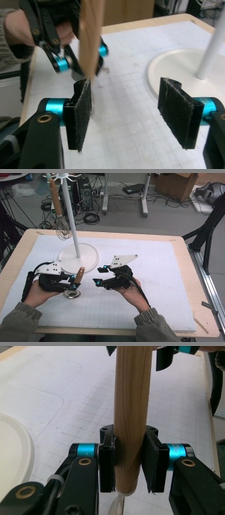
Question: Okay, the spot at pixel (115, 8) versus the handle at (90, 39): which one's closer to the camera? Use a full sentence.
Answer: When the spot at pixel (115, 8) and the handle at (90, 39) are compared by distance to the camera, the closer is the handle at (90, 39).

Question: how far away is the spot at pixel (29, 10) from the camera in this shot
Use a full sentence.
Answer: Measured from the camera, the spot at pixel (29, 10) is 16.3 centimetres away.

Question: What is the depth value of the spot at pixel (141, 94)? Use a full sentence.
Answer: Seen from the camera, the spot at pixel (141, 94) lies at a depth of 29.5 centimetres.

Question: How far into the scene is the spot at pixel (184, 136), counting from the camera? Use a full sentence.
Answer: The estimated depth of the spot at pixel (184, 136) from the camera is 7.8 centimetres.

Question: Range to the spot at pixel (4, 18)? Use a full sentence.
Answer: The spot at pixel (4, 18) sits 22.8 centimetres from the camera.

Question: Can you tell me whether the spot at pixel (90, 121) or the spot at pixel (145, 12) is closer to the camera? Use a full sentence.
Answer: Of the spot at pixel (90, 121) and the spot at pixel (145, 12), the shallower in depth is the spot at pixel (90, 121).

